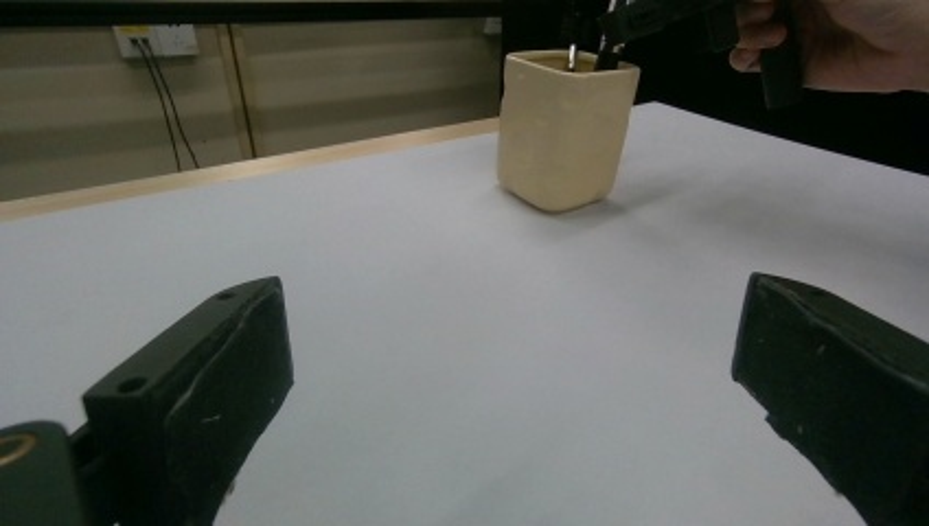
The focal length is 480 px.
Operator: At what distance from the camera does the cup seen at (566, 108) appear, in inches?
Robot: 12.9
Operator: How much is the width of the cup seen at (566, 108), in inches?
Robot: 3.7
